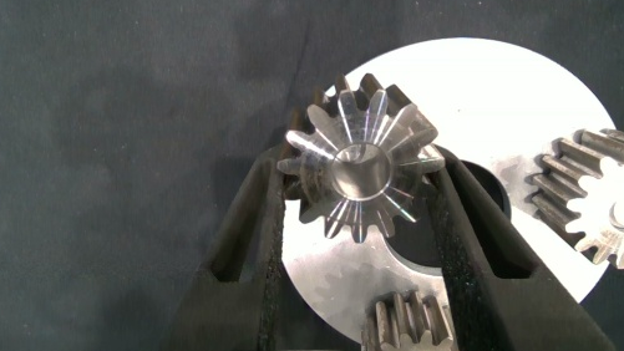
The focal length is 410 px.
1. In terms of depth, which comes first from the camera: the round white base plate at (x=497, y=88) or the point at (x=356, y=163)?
The closer one is the point at (x=356, y=163).
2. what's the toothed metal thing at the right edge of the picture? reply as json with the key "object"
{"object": "gear"}
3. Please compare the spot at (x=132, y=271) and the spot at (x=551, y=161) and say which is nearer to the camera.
The spot at (x=551, y=161).
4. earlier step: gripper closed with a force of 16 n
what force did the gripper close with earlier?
it closed with a force of 16 n.
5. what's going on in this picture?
a dark gripper is holding a shiny metal gear above a round silvery plate that has other gears on it, all on a dark surface.
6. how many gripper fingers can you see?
two fingers
